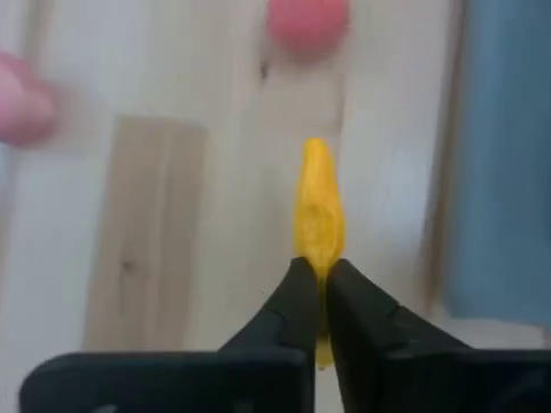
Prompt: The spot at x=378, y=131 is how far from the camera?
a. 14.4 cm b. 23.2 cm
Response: a. 14.4 cm

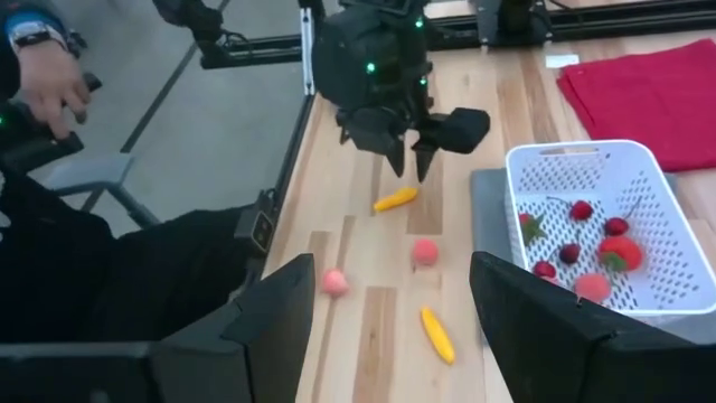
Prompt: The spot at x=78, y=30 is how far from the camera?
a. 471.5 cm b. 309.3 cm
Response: b. 309.3 cm

